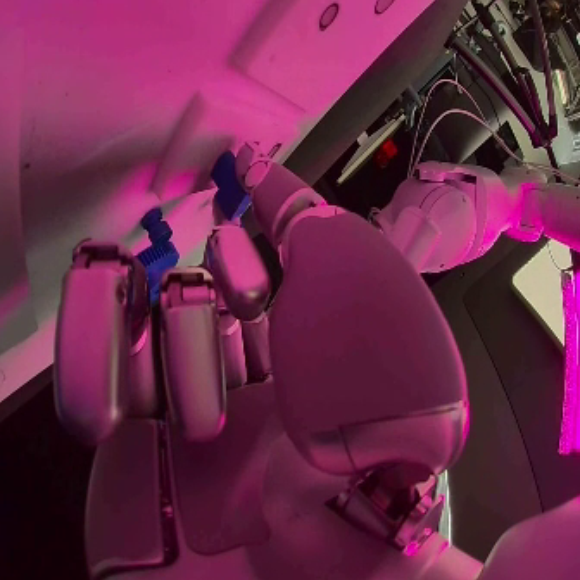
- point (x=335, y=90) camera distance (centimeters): 16
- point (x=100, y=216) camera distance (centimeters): 8
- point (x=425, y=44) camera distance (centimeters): 23
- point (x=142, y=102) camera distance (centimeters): 6
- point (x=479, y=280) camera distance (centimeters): 215
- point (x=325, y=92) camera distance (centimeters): 15
